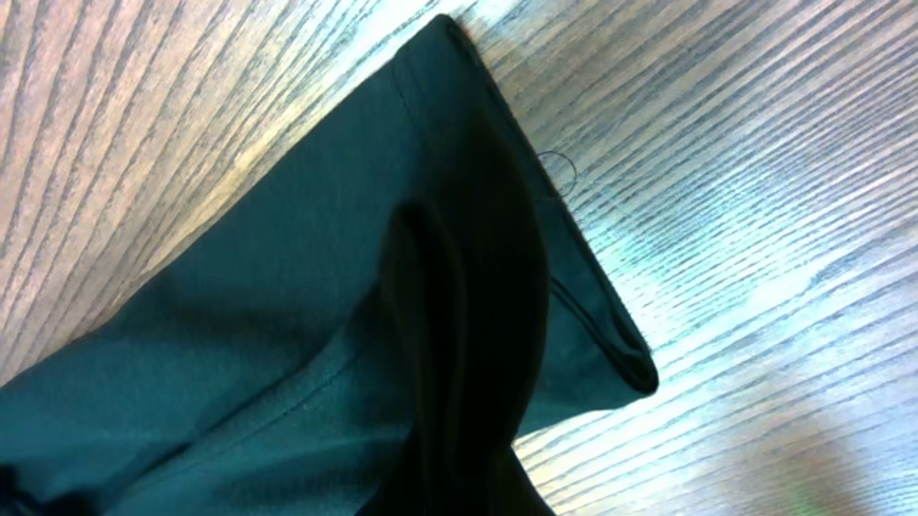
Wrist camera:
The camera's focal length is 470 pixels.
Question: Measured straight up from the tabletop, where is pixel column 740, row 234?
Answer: 0.0 centimeters

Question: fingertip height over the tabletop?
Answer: 9.3 centimeters

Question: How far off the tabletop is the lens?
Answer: 15.7 centimeters

